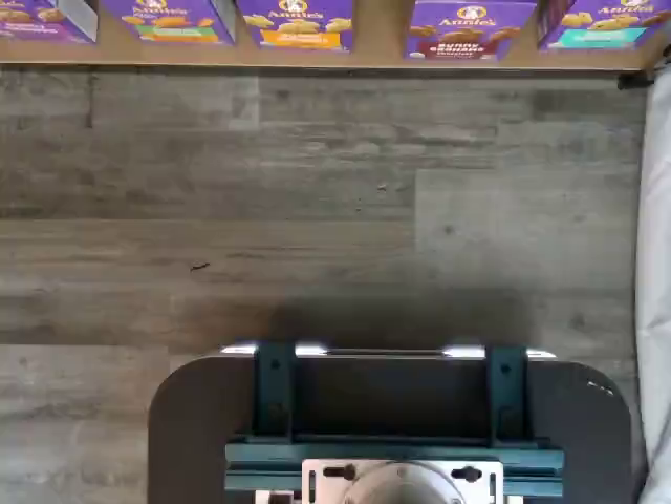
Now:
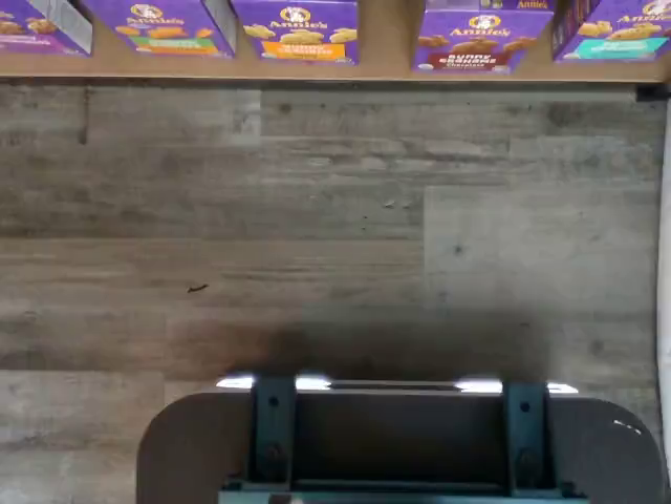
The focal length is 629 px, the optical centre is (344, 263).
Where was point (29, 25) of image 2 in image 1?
[39, 15]
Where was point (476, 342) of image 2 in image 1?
[465, 317]
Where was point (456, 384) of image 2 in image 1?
[444, 351]
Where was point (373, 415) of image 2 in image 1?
[367, 377]
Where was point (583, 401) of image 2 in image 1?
[559, 364]
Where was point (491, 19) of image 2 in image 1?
[477, 10]
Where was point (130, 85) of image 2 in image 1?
[134, 72]
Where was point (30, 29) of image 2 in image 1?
[40, 19]
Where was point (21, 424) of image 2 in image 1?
[32, 396]
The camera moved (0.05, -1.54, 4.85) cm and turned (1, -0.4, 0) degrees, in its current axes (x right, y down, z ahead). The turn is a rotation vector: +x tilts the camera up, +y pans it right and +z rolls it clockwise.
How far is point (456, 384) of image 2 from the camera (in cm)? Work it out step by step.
Same point in image 1: (444, 351)
Lens distortion: small
Corrected for the turn = (444, 351) rotated by (-1, 0.4, 0) degrees = (449, 362)
Parallax in y = 362 − 384 = -22 px
Pixels from centre = 362 − 263 = 99 px
Depth = (focal length × move down − pixels from centre × move ahead) ÷ parallax = (629 × (-1.54) − 99 × 4.85) ÷ (-22) = (-968.66 − 480.15) ÷ (-22) = -1448.81 ÷ (-22) = 65.9 cm
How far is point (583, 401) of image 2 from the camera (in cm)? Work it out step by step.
Same point in image 1: (559, 364)
Lens distortion: small
Corrected for the turn = (559, 364) rotated by (-1, 0.4, 0) degrees = (565, 376)
Parallax in y = 376 − 401 = -25 px
Pixels from centre = 376 − 263 = 113 px
Depth = (focal length × move down − pixels from centre × move ahead) ÷ parallax = (629 × (-1.54) − 113 × 4.85) ÷ (-25) = (-968.66 − 548.05) ÷ (-25) = -1516.71 ÷ (-25) = 60.7 cm
